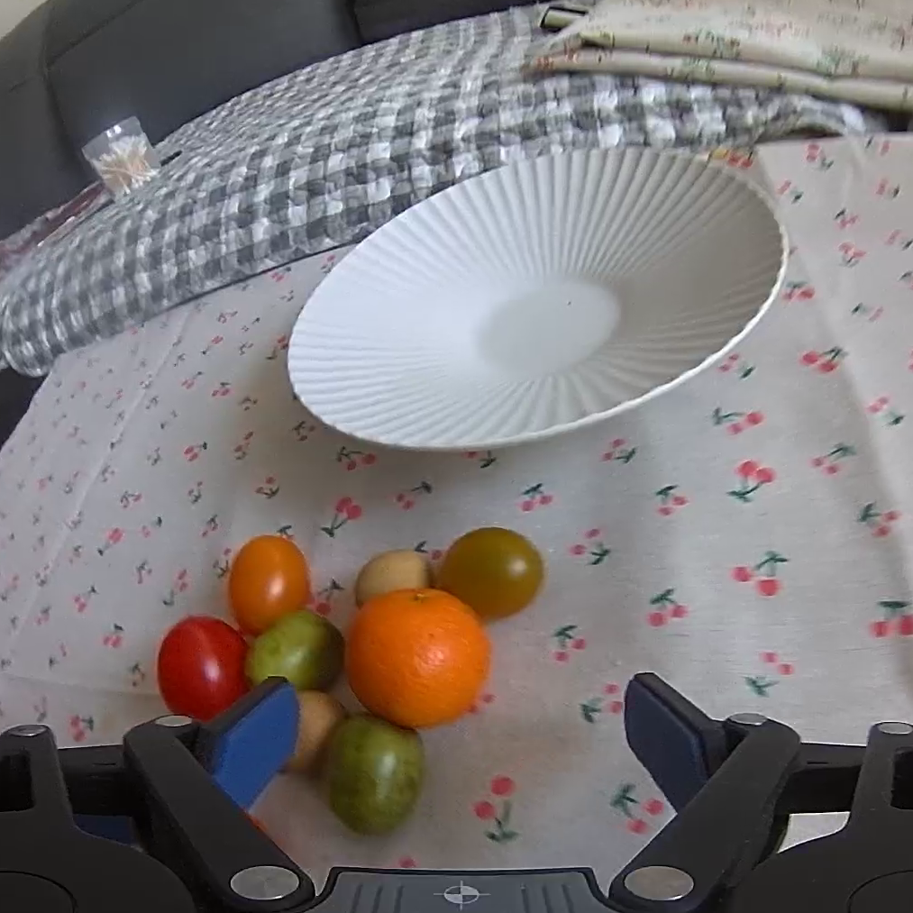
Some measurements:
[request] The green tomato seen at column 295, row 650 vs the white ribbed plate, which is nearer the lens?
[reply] green tomato
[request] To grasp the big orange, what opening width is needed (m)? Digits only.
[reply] 0.041
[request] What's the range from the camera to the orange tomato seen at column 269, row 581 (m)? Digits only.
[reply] 0.227
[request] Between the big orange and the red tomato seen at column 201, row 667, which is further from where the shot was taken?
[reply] red tomato
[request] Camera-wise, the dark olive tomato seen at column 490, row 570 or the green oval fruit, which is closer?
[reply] green oval fruit
